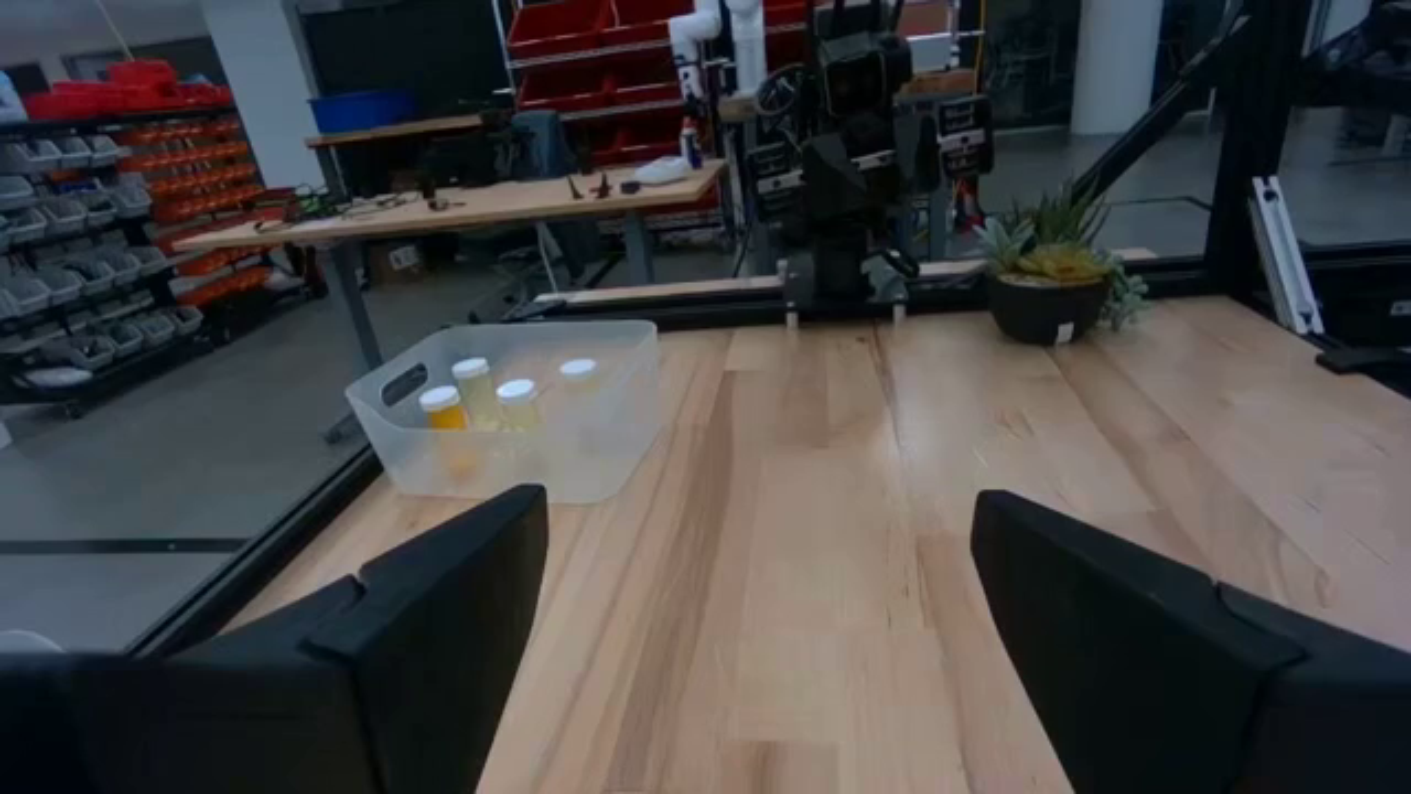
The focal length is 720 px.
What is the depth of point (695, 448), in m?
0.52
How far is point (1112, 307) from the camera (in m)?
0.62
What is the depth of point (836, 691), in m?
0.31
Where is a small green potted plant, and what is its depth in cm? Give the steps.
Location: (1065, 287)
Edges: (1027, 209), (1083, 332)
Apparent size = √((1083 - 1027)² + (332 - 209)²) = 135 px
Real size ≈ 12.0 cm
Depth = focal length · real size / apparent size = 720 · 12.0 / 135 = 64.0 cm
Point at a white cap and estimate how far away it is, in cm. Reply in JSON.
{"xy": [516, 393], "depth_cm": 48.3}
